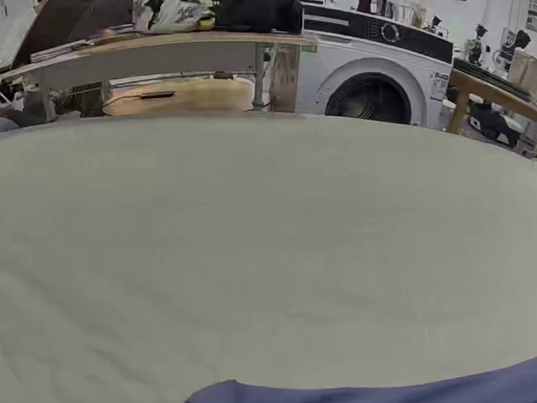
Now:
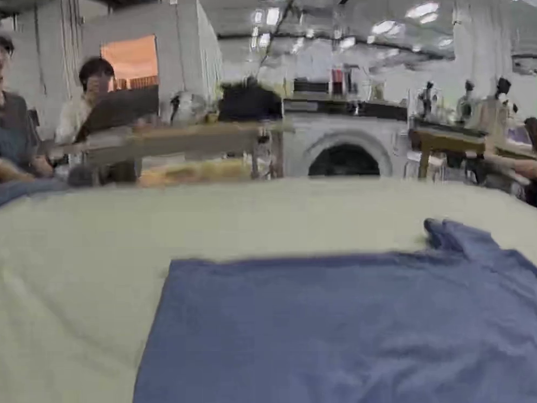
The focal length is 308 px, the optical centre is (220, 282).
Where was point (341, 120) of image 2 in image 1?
[369, 45]
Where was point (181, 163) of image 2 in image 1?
[160, 84]
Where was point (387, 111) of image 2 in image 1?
[428, 43]
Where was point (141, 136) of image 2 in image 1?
[105, 49]
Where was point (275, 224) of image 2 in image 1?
[334, 214]
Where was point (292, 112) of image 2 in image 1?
[314, 27]
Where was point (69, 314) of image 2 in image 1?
out of view
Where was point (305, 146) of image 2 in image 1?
[325, 72]
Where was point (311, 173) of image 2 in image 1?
[327, 108]
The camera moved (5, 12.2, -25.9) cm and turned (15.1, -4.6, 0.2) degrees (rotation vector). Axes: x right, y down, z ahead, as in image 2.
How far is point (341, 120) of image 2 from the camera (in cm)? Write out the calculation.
Same point in image 1: (369, 45)
Lens distortion: too large to triangulate
Depth ≈ 110.1 cm
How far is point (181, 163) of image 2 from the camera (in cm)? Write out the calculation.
Same point in image 1: (160, 84)
Lens distortion: too large to triangulate
Depth ≈ 189.1 cm
